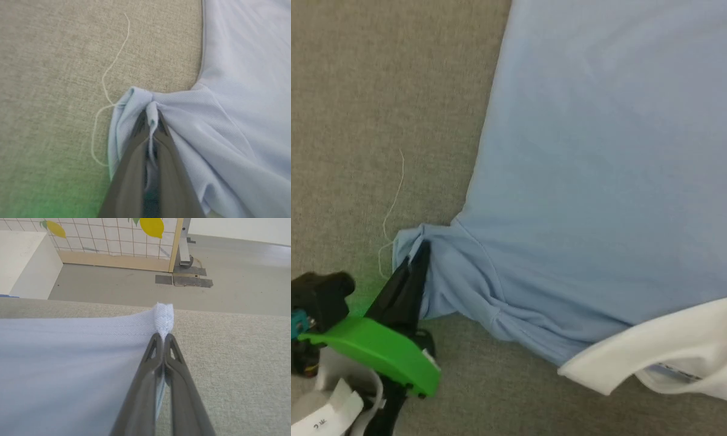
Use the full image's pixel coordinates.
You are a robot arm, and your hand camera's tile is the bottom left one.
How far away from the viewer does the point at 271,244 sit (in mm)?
724

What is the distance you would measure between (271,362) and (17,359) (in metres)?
0.259

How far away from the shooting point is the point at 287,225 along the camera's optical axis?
25.20 inches

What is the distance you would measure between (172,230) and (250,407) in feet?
1.882

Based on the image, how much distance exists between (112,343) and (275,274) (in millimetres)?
912

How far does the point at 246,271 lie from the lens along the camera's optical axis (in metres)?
0.733

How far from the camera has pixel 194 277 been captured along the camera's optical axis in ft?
2.320

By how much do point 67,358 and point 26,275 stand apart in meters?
0.498

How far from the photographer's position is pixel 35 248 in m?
0.548

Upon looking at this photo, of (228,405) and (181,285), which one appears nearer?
(228,405)

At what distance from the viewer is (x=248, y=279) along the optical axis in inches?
27.97

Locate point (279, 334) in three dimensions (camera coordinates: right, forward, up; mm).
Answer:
(162, 183, -10)

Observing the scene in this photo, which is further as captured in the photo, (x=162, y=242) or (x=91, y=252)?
(x=91, y=252)

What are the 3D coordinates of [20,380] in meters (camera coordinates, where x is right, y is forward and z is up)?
(-0.115, 0.154, -0.049)

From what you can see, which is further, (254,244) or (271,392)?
(254,244)

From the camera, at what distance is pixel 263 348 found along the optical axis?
17.1 centimetres

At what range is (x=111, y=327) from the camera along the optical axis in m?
0.173
